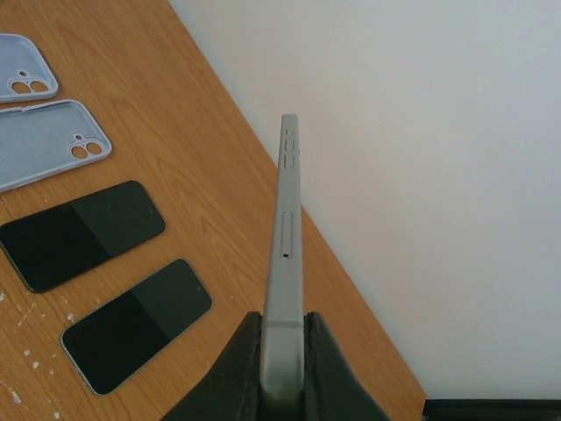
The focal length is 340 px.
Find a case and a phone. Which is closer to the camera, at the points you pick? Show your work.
Case: pixel (51, 138), depth ~ 35.9 cm
Phone: pixel (116, 339), depth ~ 32.5 cm
Comparison: 32.5 < 35.9
Closer: phone
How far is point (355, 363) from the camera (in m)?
0.540
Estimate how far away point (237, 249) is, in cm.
47.3
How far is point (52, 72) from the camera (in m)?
0.392
